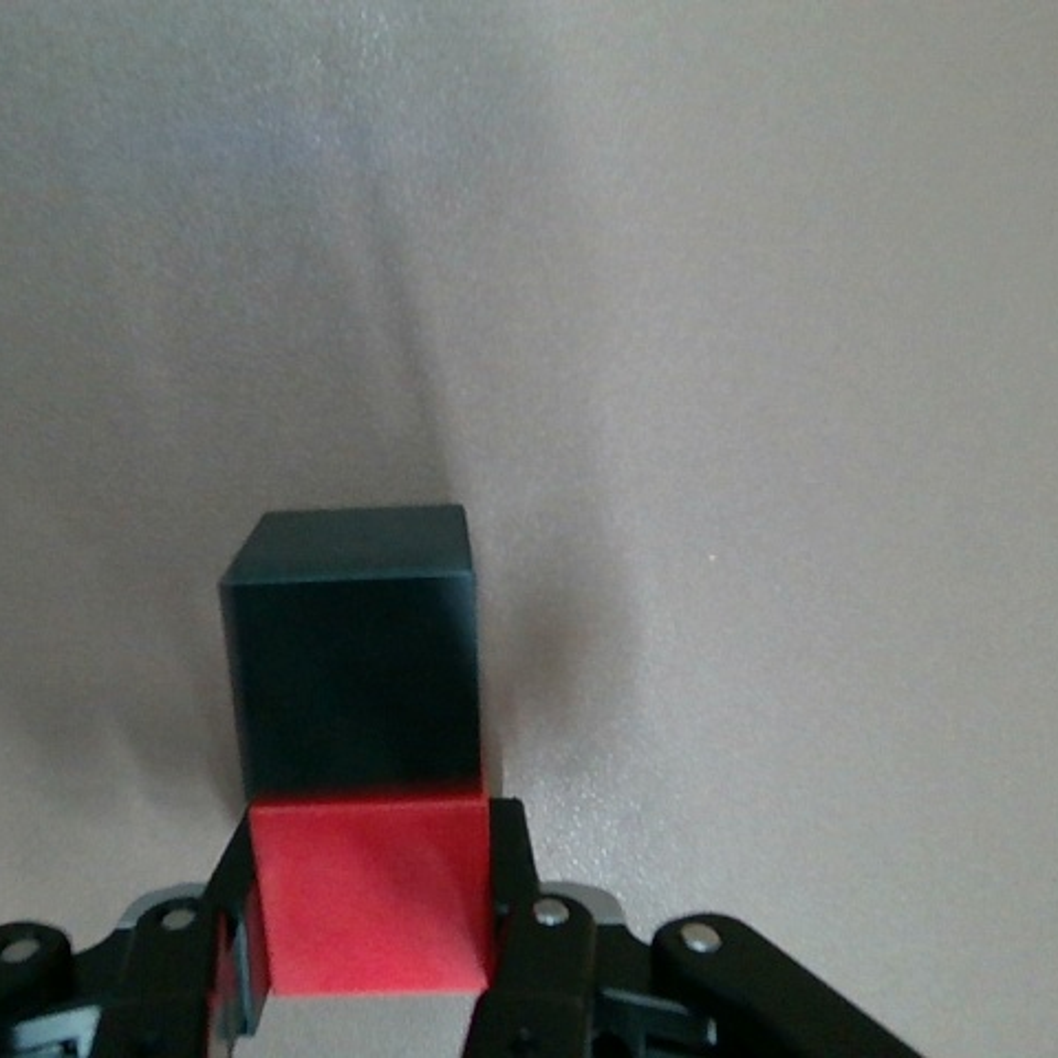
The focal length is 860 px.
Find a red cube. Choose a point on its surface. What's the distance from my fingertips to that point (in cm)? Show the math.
Where the fingertips would meet: pixel (385, 843), depth ≈ 16.4 cm
Red cube: pixel (371, 893), depth ≈ 12.1 cm
Forward = object depth - fingertip depth = 12.1 - 16.4 = -4.3 cm
Right of the fingertips ≈ 0.1 cm
Down from the fingertips ≈ -0.8 cm
Total distance = √(forward² + right² + down²) = √((-4.3)² + 0.1² + (-0.8)²) = 4.4 cm
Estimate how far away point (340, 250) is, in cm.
14.8
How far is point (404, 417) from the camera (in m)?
0.153
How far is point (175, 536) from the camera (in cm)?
15.4
